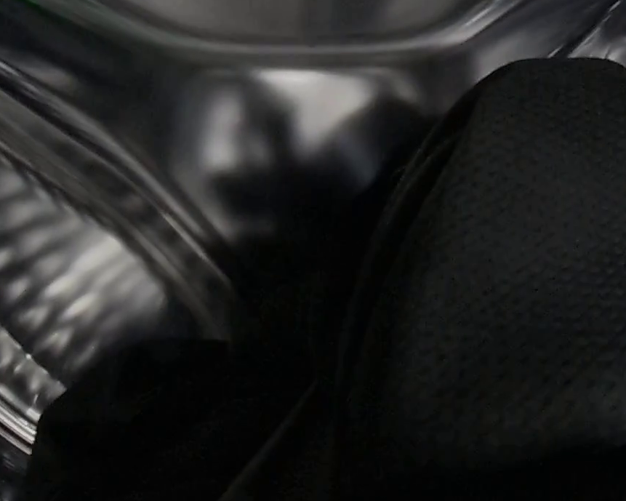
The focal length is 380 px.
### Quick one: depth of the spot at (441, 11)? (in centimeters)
10.9 cm.

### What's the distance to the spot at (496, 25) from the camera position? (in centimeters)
11.4 cm.

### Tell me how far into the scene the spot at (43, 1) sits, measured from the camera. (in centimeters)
9.6 cm.

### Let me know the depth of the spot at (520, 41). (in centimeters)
11.7 cm.

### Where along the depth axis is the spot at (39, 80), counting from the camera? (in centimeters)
10.6 cm.

